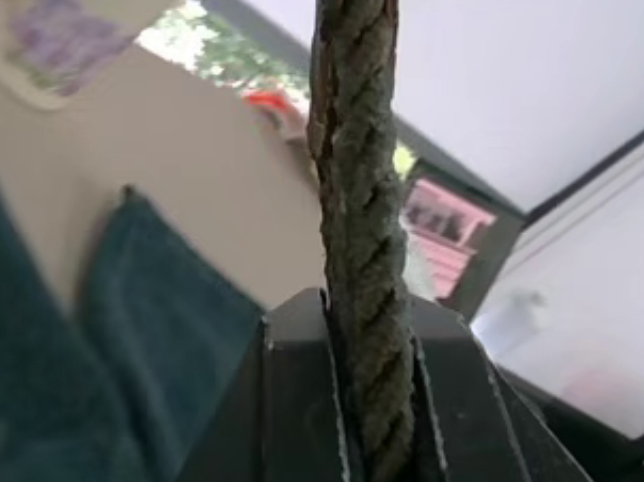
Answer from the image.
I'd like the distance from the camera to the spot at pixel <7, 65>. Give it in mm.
433 millimeters
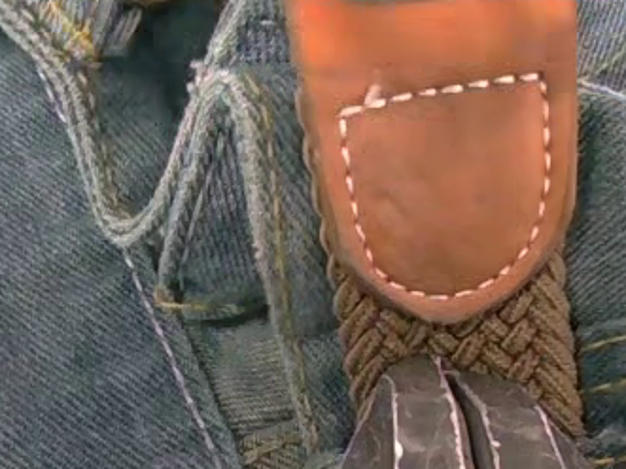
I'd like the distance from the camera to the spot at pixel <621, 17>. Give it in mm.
132 millimeters
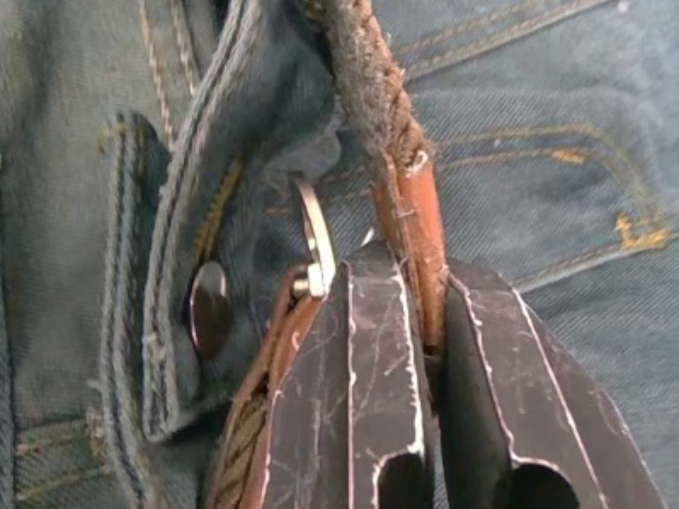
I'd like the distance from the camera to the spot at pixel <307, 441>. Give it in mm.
64 millimeters
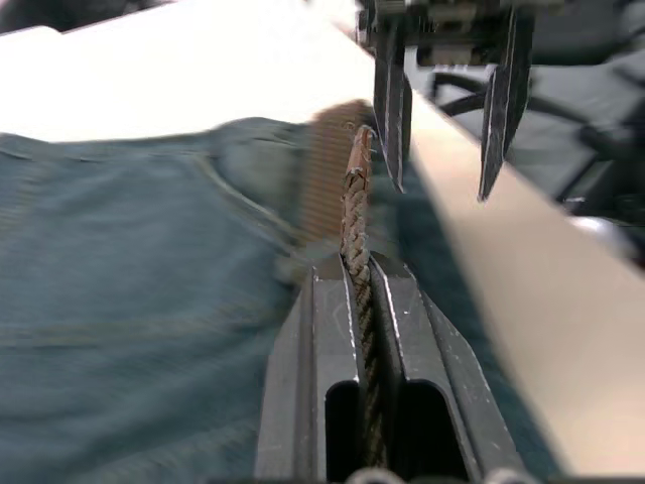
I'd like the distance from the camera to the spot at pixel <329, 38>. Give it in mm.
371 millimeters
